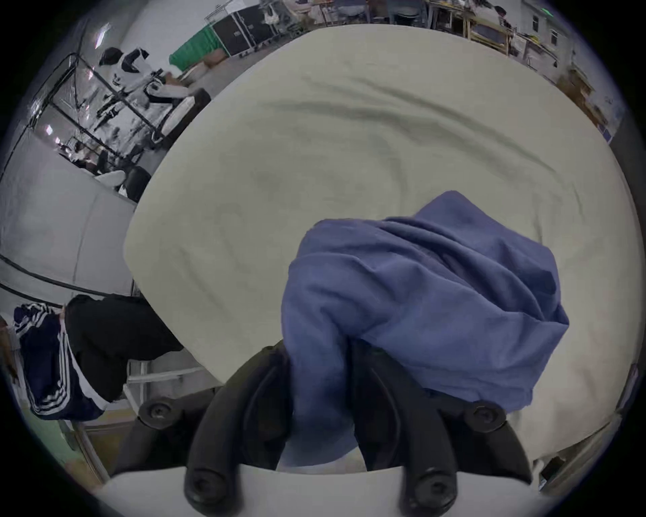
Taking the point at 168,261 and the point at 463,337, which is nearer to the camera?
the point at 463,337

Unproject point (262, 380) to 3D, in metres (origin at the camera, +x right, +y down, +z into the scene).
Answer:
(-0.025, 0.051, 0.068)

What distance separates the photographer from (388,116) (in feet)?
0.64

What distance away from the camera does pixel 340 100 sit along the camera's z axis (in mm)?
226

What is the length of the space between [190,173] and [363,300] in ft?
1.24

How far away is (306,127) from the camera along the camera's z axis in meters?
0.23

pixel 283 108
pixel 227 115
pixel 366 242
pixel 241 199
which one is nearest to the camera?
pixel 366 242

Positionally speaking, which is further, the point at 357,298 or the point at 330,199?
the point at 330,199

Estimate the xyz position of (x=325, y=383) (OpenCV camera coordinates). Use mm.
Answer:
(1, 54, 72)

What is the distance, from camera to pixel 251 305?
17.9 cm

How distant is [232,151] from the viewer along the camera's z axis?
0.25 m

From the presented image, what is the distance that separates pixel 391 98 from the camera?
205 mm

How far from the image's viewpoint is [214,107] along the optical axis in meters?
0.37

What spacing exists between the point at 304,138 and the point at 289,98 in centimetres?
14.7

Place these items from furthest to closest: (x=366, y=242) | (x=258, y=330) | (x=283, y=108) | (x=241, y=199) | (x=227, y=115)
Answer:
1. (x=227, y=115)
2. (x=283, y=108)
3. (x=241, y=199)
4. (x=258, y=330)
5. (x=366, y=242)

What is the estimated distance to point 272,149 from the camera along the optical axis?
0.749 feet

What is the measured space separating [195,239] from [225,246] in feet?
0.22

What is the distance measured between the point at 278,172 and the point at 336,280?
18.6 centimetres

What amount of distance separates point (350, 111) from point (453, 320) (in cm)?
27.5

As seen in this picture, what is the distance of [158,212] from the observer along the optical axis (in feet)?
0.92

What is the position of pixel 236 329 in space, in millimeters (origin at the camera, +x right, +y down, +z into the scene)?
(-91, 73, 179)

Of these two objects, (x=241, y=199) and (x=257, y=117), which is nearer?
(x=241, y=199)

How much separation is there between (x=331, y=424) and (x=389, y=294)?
0.219ft
